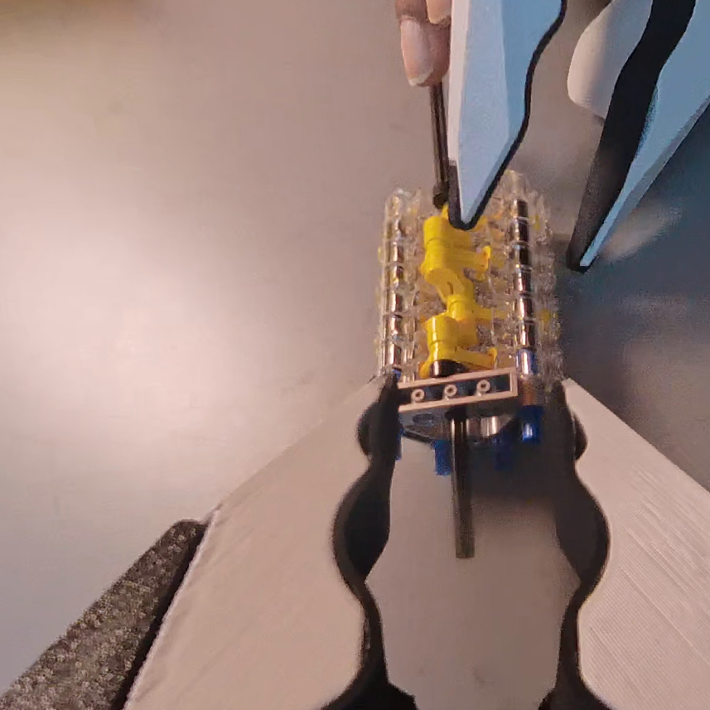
Quick one: pixel (413, 161) or pixel (181, 703), which is farther out from the camera? Use a full sentence.
Answer: Of pixel (181, 703) and pixel (413, 161), the one sitting further away is pixel (413, 161).
Quick one: pixel (580, 111) or pixel (679, 427), which is farther out from the camera? Use a full sentence.
Answer: Of pixel (679, 427) and pixel (580, 111), the one sitting further away is pixel (580, 111).
Quick one: pixel (76, 306) or pixel (2, 554), which is farther out from the camera? Use a full sentence.
Answer: Of pixel (2, 554) and pixel (76, 306), the one sitting further away is pixel (76, 306).
I'd like the distance from the camera to pixel (679, 65). Answer in centimetres. Roughly is fine. Use a full sentence.
Answer: The distance from the camera to pixel (679, 65) is 17 centimeters.
How far are pixel (181, 703) and pixel (76, 306) from each other, in centimetres? Roughly is fine. Use a full sentence.
Answer: The real-world distance between pixel (181, 703) and pixel (76, 306) is approximately 22 centimeters.
In the actual world, pixel (2, 554) is how far from pixel (679, 427), in centimetres? Roughly is fine. Use a full sentence.
Answer: distance from pixel (2, 554) to pixel (679, 427) is roughly 20 centimeters
